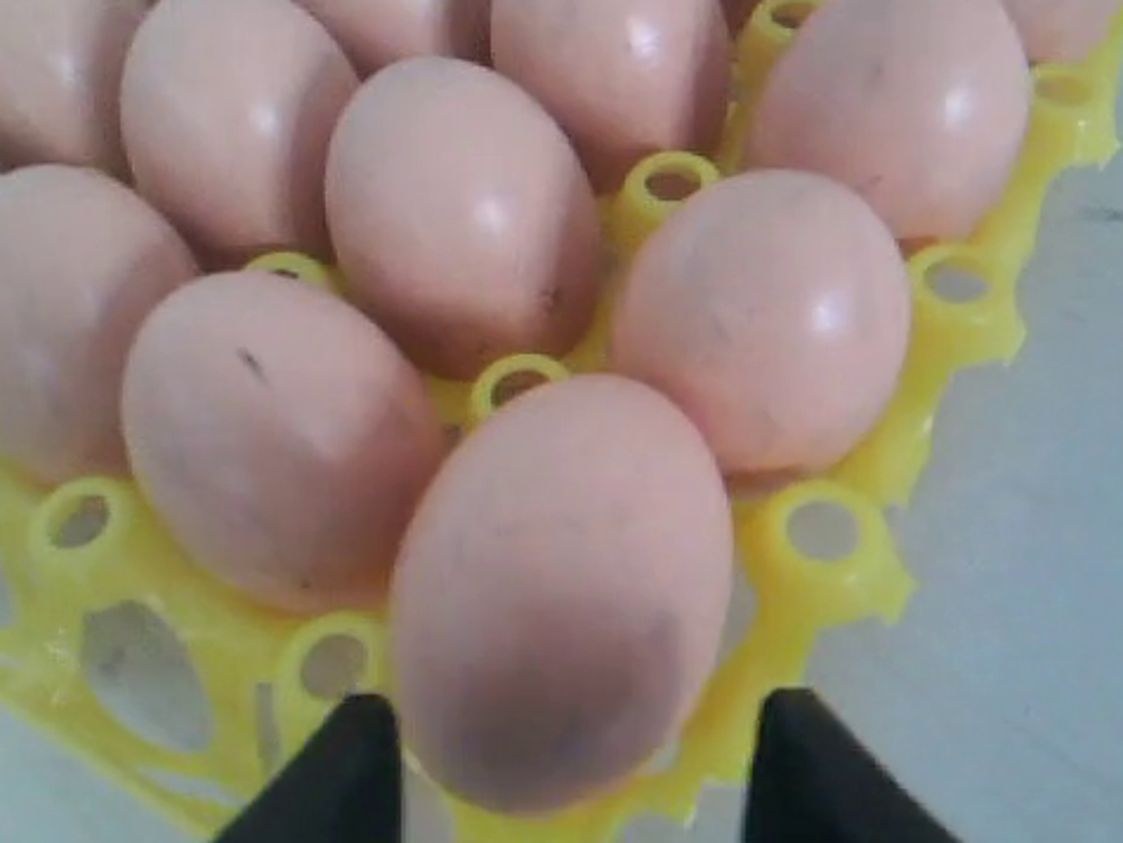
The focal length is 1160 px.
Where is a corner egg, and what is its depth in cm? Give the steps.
Pixel: (560, 589)
Edge pixels: (561, 383), (561, 808)
Span in the image = 808 - 383 = 425 px
Real span ≈ 4.9 cm
Depth = focal length * real span / span in the image = 1160 * 4.9 / 425 = 13.4 cm
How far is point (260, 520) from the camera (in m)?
0.15
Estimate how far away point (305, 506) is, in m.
0.15
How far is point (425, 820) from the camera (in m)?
0.18
